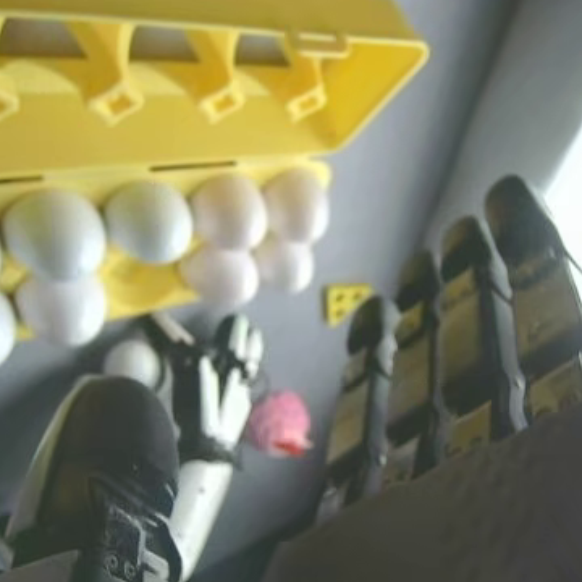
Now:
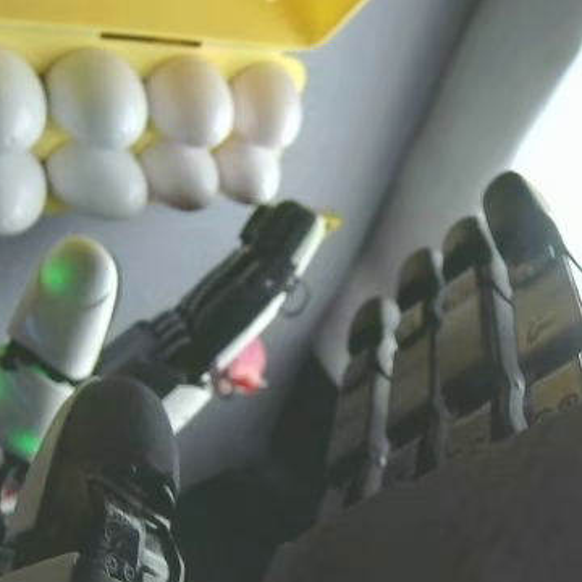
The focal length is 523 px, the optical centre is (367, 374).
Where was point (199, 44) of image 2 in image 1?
[235, 163]
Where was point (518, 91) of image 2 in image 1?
[531, 159]
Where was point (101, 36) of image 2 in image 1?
[150, 169]
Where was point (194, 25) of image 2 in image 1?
[229, 148]
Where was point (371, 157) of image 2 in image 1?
[396, 230]
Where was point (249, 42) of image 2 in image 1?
[278, 155]
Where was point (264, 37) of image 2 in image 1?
[291, 149]
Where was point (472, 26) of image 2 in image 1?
[482, 104]
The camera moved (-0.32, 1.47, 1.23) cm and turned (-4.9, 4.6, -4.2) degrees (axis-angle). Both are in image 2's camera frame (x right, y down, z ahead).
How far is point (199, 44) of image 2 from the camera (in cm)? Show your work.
In image 1: (235, 163)
Lens distortion: small
Corrected for the turn = (235, 163) rotated by (4.9, -4.6, 4.2) degrees = (202, 92)
Shift in y = 92 - 44 = 48 px
Pixels from centre = 92 - 374 = -282 px
Depth = (focal length · move down - pixels from centre · move ahead) / shift = (523 · 1.47 - (-282) · 1.23) / 48 = (768.81 - (-346.86)) / 48 = 1115.67 / 48 = 23.2 cm
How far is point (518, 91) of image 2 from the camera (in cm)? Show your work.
In image 1: (531, 159)
Lens distortion: small
Corrected for the turn = (531, 159) rotated by (4.9, -4.6, 4.2) degrees = (508, 122)
Shift in y = 122 - 91 = 31 px
Pixels from centre = 122 - 374 = -252 px
Depth = (focal length · move down - pixels from centre · move ahead) / shift = (523 · 1.47 - (-252) · 1.23) / 31 = (768.81 - (-309.96)) / 31 = 1078.77 / 31 = 34.8 cm
